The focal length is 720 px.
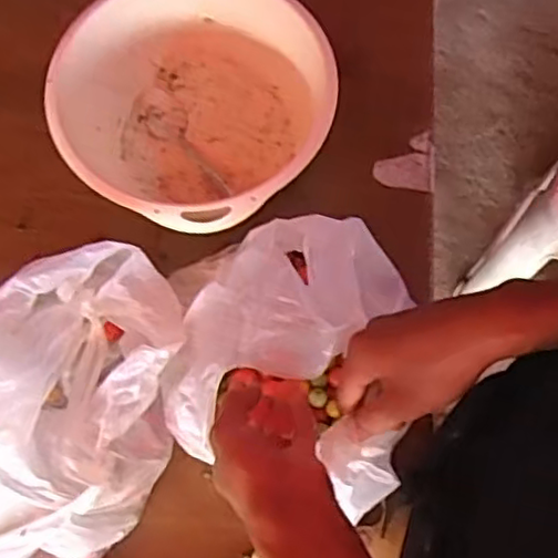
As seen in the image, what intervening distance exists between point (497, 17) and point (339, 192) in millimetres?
1241

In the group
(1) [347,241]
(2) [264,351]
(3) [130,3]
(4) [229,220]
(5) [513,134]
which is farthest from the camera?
(5) [513,134]

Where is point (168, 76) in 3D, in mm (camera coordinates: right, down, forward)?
(-111, -205, 757)

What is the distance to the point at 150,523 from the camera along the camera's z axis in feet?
2.017

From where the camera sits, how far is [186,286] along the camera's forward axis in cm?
63.8

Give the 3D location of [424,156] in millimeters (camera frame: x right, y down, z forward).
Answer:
(146, -122, 719)

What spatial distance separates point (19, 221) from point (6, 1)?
0.259 m

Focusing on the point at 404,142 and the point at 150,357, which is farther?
the point at 404,142

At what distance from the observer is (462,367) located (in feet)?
1.286

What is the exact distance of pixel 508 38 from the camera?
1.695 metres

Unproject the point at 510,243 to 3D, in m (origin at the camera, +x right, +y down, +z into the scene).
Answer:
(0.369, -0.057, 1.126)

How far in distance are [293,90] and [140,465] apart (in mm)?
392

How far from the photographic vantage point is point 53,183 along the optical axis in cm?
72.5

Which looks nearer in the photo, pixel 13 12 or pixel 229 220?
pixel 229 220

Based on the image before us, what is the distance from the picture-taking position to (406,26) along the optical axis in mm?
790

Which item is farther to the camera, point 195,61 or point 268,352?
point 195,61

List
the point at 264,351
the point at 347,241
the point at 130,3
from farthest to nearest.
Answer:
the point at 130,3
the point at 347,241
the point at 264,351

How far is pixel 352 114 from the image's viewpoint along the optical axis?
0.746 meters

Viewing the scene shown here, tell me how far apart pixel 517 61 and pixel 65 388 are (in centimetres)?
139.0

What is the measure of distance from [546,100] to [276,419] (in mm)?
1369

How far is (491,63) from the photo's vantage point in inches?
65.52

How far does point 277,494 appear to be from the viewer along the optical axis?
38.8cm

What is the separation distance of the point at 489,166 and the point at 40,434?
125.1 centimetres
